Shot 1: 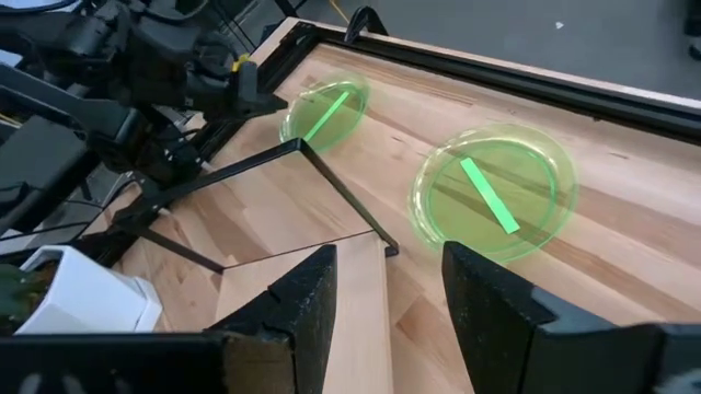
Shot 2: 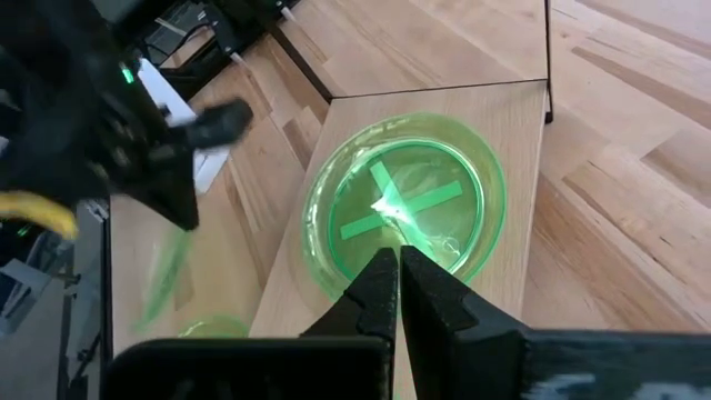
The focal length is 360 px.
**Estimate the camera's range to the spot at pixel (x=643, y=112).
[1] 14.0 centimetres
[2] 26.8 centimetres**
[2] 26.8 centimetres

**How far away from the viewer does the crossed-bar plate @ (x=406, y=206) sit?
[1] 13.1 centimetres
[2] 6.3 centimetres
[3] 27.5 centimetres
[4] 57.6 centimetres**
[3] 27.5 centimetres

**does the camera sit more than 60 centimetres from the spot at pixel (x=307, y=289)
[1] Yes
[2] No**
[2] No

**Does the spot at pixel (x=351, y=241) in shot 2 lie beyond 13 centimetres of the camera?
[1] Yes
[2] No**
[1] Yes

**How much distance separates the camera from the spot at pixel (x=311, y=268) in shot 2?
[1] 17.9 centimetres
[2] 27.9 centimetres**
[2] 27.9 centimetres

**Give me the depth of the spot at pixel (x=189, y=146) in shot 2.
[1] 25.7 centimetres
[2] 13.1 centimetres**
[1] 25.7 centimetres

